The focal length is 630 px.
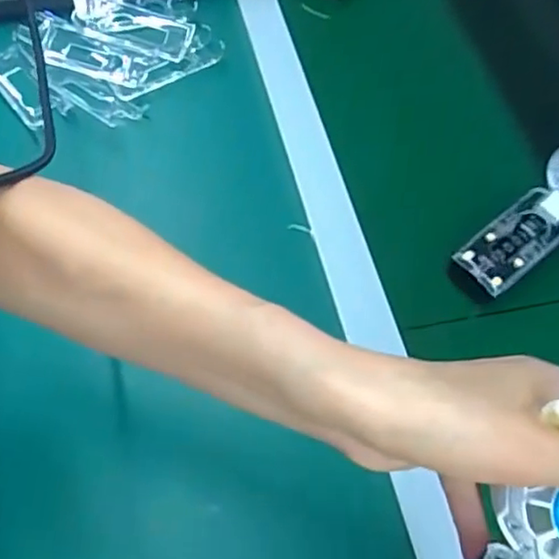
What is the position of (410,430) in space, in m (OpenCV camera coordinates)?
(0.045, 0.053, 0.228)

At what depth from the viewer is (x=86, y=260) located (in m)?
0.266

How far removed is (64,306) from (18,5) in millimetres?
442

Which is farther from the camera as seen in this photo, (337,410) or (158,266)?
(158,266)

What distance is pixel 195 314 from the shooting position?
0.843 ft

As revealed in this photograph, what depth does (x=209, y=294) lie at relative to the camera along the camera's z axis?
0.856 feet

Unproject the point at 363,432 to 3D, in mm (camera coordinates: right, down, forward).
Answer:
(30, 56, 237)

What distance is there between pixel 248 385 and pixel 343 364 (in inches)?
1.64

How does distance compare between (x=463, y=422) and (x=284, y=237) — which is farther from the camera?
(x=284, y=237)

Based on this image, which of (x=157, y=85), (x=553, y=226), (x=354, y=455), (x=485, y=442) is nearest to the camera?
(x=485, y=442)

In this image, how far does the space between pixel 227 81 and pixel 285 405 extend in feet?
1.309

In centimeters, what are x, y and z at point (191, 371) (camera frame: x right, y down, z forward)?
(-3.9, 4.0, 27.4)

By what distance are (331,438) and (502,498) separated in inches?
2.64

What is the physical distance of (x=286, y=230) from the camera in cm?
51.1

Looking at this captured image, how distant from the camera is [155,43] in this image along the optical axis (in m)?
0.574

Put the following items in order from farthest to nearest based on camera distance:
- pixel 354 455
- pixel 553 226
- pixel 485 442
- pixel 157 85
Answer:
pixel 157 85 > pixel 553 226 > pixel 354 455 > pixel 485 442

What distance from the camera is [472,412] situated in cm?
22.8

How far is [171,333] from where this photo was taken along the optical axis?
0.864 feet

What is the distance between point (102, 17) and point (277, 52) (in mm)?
180

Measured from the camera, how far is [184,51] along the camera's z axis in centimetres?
57.9

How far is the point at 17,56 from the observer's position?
1.874 feet

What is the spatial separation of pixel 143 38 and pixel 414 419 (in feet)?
1.592

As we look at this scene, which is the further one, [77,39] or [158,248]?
[77,39]
